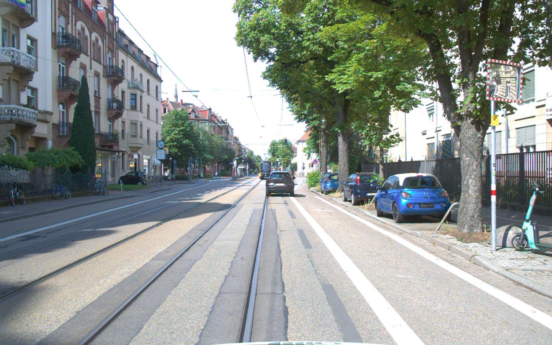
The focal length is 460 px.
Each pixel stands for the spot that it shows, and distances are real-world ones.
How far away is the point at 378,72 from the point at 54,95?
28.5m

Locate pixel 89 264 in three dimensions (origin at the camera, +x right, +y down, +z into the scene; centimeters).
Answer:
(-316, 150, 771)

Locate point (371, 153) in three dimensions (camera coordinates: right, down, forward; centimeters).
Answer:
(1168, -195, 6000)

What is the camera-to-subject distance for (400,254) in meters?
8.84

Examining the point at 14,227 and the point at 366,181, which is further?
the point at 366,181

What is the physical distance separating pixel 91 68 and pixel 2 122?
1707cm

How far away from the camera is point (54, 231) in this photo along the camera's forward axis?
12.5 meters

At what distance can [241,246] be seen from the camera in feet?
30.9

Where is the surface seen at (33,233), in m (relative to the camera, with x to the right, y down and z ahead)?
(-6.29, 1.56, 11.83)

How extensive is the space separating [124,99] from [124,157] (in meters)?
6.60

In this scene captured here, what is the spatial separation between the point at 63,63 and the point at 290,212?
1205 inches

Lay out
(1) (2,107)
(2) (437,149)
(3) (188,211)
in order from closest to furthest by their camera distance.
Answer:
(3) (188,211) < (1) (2,107) < (2) (437,149)

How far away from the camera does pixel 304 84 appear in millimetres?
30953

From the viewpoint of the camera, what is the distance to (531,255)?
8.38m

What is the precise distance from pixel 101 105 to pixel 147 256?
43.0 meters

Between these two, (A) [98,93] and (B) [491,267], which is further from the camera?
(A) [98,93]

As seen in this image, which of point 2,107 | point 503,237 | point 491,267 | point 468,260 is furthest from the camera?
point 2,107

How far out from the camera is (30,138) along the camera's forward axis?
31.7 meters

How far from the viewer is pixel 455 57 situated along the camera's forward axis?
427 inches

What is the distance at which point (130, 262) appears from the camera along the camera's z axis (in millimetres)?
7858

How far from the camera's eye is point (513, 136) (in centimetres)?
2796

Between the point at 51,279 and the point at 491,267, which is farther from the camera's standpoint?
the point at 491,267

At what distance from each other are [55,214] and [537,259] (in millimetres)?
15955
